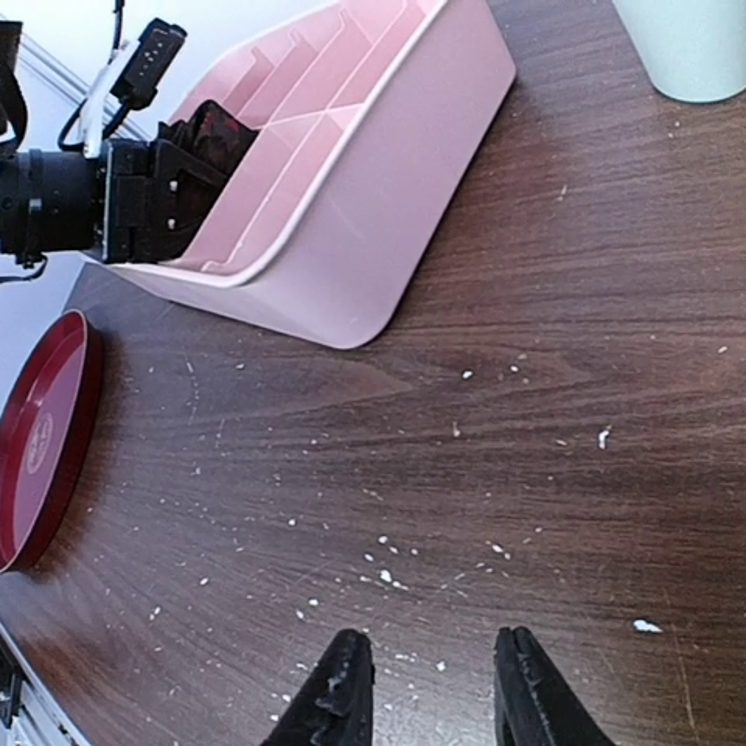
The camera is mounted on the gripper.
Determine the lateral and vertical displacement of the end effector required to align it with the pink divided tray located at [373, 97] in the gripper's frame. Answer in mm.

The gripper should go 23 millimetres left and 113 millimetres up.

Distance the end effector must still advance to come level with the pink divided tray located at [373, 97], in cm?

The pink divided tray located at [373, 97]: 17.5 centimetres.

